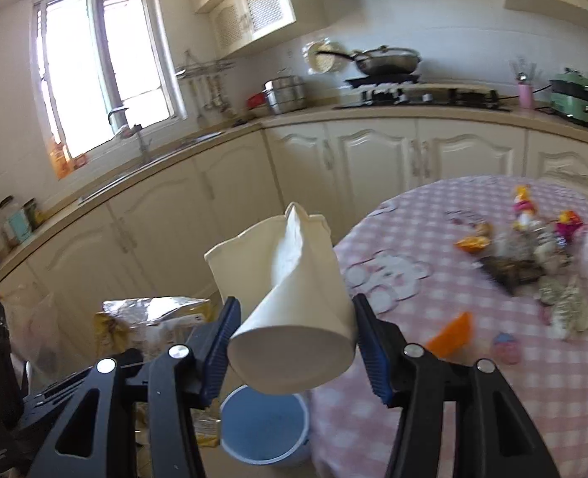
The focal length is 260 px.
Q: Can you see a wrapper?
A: Yep.
